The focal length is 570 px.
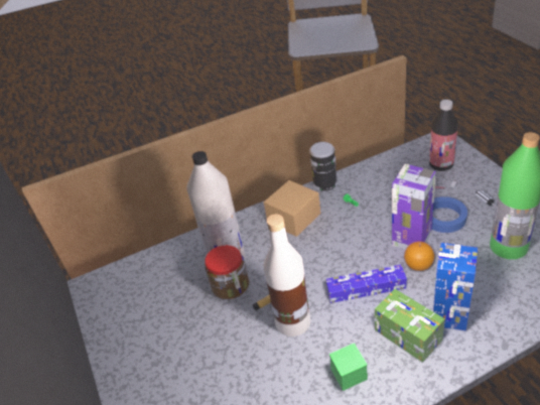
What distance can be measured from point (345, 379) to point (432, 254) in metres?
0.364

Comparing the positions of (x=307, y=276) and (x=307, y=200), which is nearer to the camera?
(x=307, y=276)

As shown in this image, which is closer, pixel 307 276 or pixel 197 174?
pixel 197 174

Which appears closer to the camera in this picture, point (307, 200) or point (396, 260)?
point (396, 260)

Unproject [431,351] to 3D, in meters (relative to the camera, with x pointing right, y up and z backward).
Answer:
(0.322, -0.297, -1.102)

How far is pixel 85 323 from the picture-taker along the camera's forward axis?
1297 millimetres

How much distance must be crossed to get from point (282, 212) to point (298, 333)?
12.78 inches

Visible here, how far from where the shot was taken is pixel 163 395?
112.9cm

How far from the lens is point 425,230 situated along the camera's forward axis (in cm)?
128.9

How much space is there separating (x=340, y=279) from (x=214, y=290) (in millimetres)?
284

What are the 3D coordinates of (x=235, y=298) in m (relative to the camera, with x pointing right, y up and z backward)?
(-0.078, -0.218, -1.289)

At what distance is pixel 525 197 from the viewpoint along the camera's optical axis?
1.135 m

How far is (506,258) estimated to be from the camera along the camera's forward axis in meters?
1.260

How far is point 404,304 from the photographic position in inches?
43.93

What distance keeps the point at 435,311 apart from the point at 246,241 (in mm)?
513

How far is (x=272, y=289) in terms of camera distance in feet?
3.621

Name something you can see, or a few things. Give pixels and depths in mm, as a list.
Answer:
- box [412,206]: 1227 mm
- cube [349,367]: 1051 mm

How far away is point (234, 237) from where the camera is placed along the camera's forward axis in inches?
51.40
